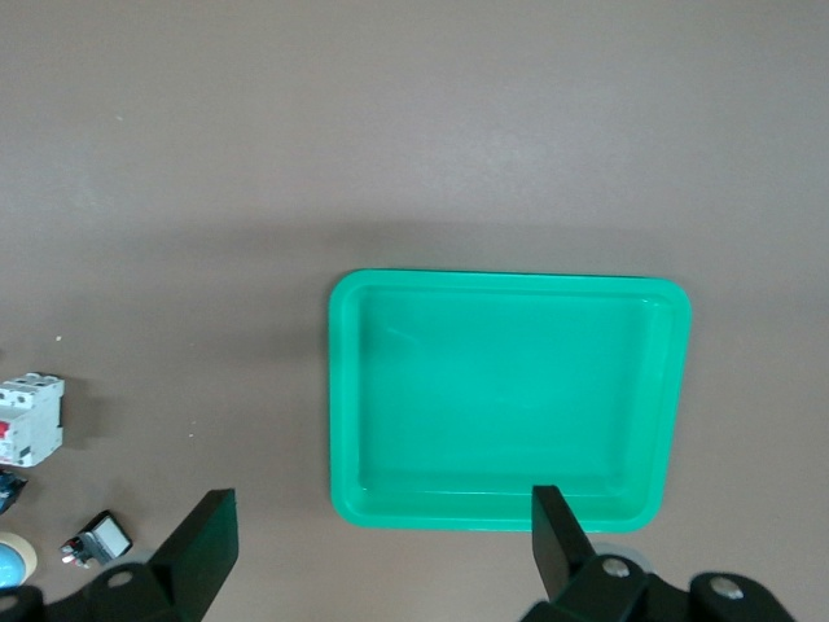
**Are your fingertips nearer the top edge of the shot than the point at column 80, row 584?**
Yes

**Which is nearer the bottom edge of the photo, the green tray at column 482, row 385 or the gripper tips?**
The gripper tips

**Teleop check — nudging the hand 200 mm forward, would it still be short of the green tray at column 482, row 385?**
Yes

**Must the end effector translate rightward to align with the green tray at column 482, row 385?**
Yes

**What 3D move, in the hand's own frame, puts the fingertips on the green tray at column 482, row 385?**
Right: 79 mm, down: 52 mm, forward: 333 mm

